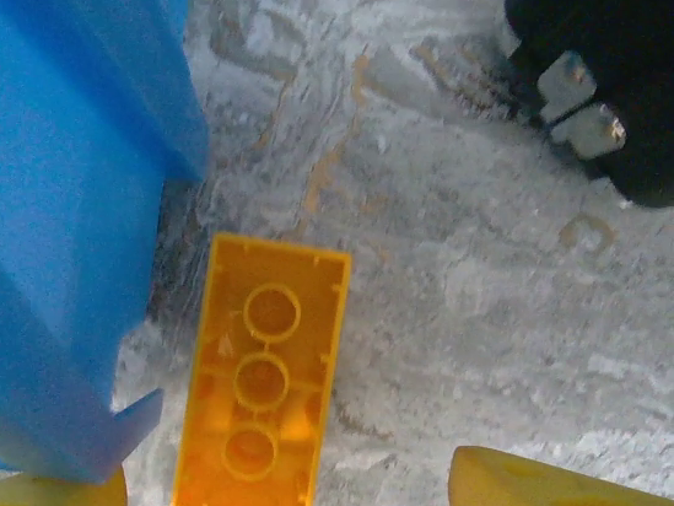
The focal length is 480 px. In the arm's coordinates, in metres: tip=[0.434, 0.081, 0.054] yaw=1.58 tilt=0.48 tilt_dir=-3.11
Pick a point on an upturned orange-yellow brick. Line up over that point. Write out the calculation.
Upturned orange-yellow brick: at (260, 380)
Where the gripper would land: (288, 449)
Error right in the picture ≈ -0.006 m
Error up in the picture ≈ 0.016 m
Picture right, in the arm's axes = (cos(yaw), sin(yaw)) = (cos(1.58), sin(1.58)) = (-0.009, 1.000)
Picture up, in the arm's axes = (-sin(yaw), cos(yaw)) = (-1.000, -0.009)
Move = error right · picture right + error up · picture up = -0.006 · (-0.009, 1.000) + 0.016 · (-1.000, -0.009) = (-0.016, -0.006) m
Goal = tip + move = (0.434, 0.081) + (-0.016, -0.006) = (0.418, 0.075) m
Length of the move = √((-0.016)² + (-0.006)²) = 0.017 m
Already lined up (within 0.02 m)? 0.017 < 0.02, so yes
